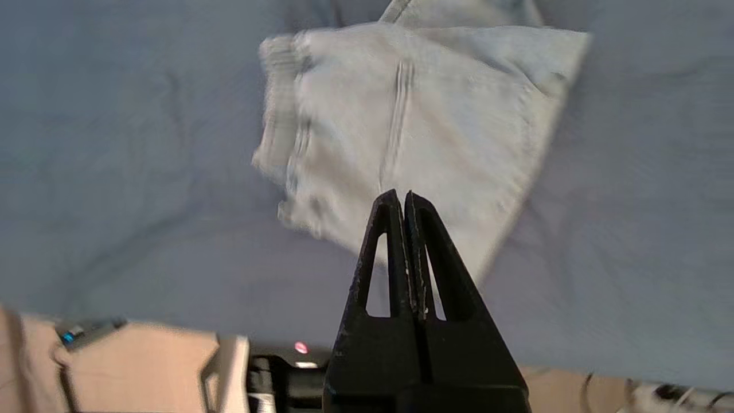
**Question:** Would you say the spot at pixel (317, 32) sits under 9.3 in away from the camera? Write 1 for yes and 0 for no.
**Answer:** 0

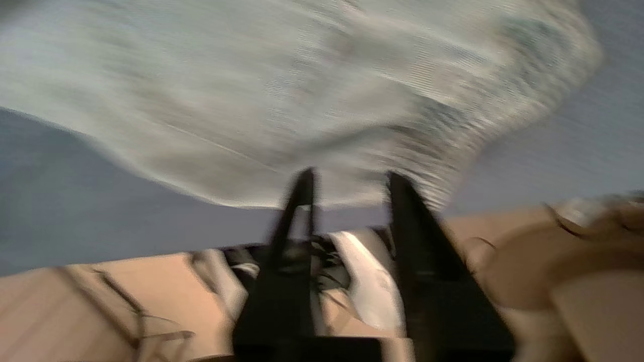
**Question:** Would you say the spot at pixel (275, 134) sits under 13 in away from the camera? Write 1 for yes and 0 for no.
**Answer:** 1

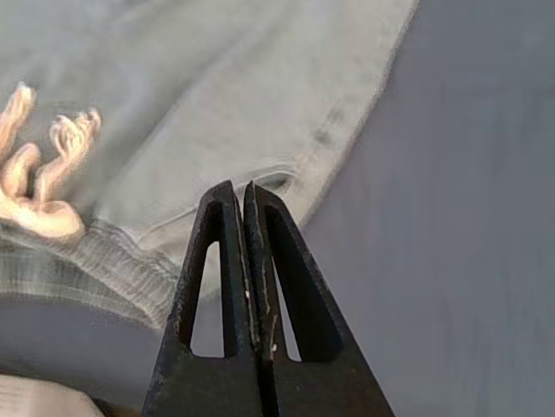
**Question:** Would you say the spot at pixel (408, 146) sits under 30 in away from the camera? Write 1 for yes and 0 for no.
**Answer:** 1

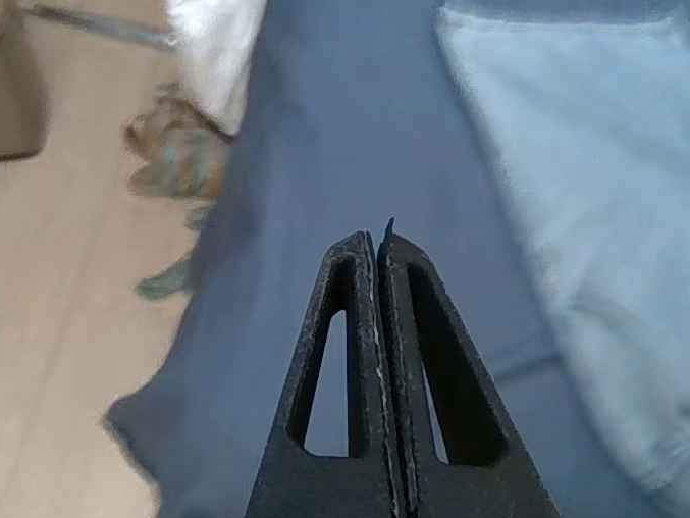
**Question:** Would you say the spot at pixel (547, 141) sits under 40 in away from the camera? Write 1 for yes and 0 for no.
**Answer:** 1

